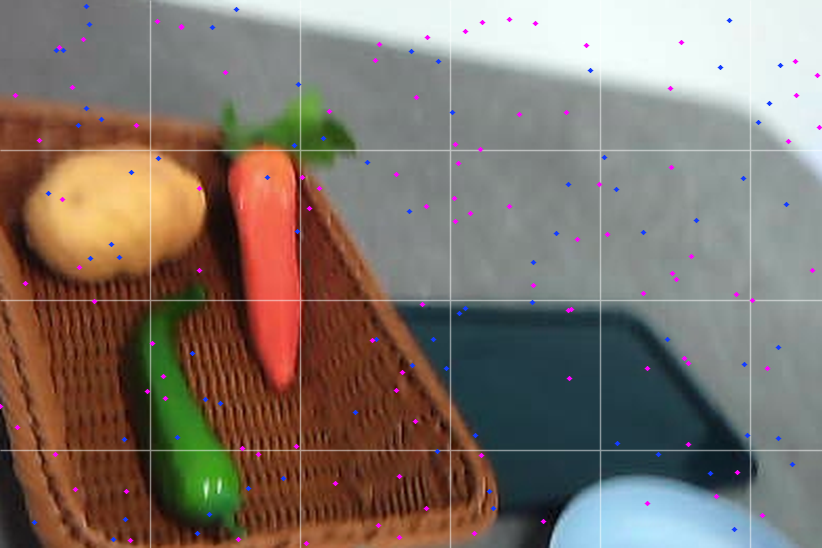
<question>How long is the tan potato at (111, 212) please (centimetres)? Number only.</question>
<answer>8.9</answer>
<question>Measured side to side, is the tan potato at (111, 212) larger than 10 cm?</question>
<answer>No</answer>
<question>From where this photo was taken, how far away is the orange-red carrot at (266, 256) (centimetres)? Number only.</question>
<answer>49.3</answer>
